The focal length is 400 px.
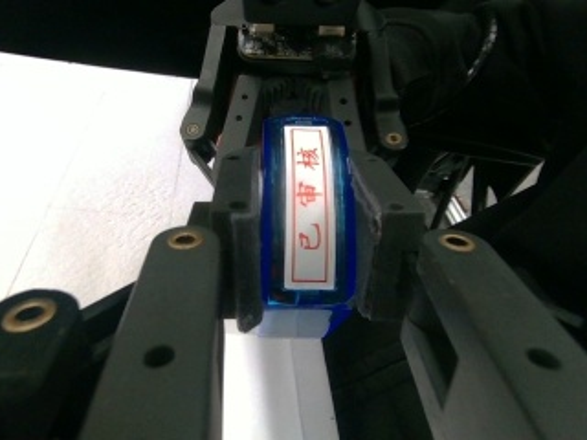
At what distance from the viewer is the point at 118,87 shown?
435 millimetres

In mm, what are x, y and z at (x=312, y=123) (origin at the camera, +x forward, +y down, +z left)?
(114, -27, -5)

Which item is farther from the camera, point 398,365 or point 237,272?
point 398,365

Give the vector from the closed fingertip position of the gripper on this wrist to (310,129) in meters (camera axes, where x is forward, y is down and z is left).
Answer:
(0.004, -0.021, -0.006)

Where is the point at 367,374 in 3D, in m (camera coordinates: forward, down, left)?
(0.259, 0.100, -0.047)

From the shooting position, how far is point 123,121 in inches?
15.40

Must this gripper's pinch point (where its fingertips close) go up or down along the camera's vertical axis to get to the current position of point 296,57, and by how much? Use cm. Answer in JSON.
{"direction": "up", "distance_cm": 6.0}

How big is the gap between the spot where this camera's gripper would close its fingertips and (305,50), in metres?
0.081

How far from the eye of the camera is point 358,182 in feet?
0.331

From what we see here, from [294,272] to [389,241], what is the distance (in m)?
0.025

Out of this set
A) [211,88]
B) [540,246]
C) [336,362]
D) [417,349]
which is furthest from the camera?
[540,246]

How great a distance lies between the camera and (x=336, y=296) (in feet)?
0.329

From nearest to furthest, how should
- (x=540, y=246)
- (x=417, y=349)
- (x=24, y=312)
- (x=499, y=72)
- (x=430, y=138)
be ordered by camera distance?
(x=24, y=312) → (x=417, y=349) → (x=540, y=246) → (x=499, y=72) → (x=430, y=138)

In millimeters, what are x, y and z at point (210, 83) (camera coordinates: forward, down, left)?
(162, -56, 34)

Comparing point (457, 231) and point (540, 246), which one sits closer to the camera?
point (457, 231)

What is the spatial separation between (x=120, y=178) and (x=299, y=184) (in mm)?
276

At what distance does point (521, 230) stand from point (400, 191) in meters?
0.288

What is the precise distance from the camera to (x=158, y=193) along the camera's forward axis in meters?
0.332

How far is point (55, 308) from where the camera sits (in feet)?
0.200

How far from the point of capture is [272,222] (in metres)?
0.100

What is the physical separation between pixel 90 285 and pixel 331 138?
0.705 ft

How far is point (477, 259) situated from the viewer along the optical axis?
0.250ft

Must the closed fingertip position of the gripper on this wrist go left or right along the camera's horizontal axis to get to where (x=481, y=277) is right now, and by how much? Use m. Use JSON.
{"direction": "right", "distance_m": 0.034}

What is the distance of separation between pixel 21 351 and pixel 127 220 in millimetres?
266

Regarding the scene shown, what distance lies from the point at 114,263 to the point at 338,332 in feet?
0.537

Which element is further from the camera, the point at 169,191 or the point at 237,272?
the point at 169,191

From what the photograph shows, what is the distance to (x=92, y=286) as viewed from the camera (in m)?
0.255
